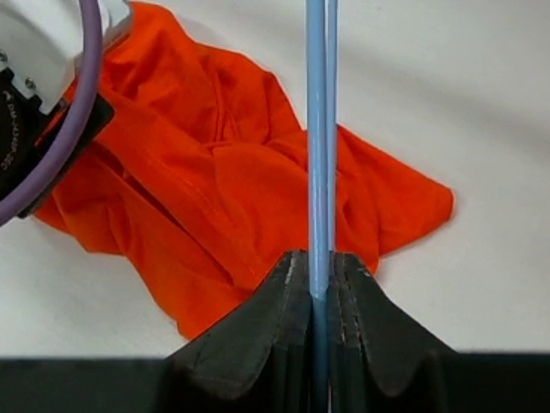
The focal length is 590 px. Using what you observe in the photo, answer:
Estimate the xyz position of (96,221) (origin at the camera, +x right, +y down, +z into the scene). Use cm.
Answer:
(-13.6, 1.1, 46.0)

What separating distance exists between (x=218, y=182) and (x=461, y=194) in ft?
0.63

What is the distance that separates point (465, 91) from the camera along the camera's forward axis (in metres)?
0.49

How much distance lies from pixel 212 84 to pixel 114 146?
0.315 feet

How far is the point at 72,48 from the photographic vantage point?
269 mm

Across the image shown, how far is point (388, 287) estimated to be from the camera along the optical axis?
44.5 centimetres

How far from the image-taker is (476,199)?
45.8 cm

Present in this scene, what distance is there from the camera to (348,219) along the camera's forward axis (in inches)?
17.53

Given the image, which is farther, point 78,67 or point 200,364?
point 78,67

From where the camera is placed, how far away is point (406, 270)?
447 mm

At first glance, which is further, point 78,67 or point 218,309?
point 218,309

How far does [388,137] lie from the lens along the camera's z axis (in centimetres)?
48.5

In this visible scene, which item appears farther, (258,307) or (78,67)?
(78,67)

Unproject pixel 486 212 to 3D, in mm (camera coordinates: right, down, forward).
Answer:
(167, 5, 453)

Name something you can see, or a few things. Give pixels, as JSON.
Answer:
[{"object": "hanger", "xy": [319, 49]}]

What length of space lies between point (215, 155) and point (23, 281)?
0.615ft

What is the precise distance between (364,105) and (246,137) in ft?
0.35

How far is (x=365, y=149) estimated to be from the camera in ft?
1.53
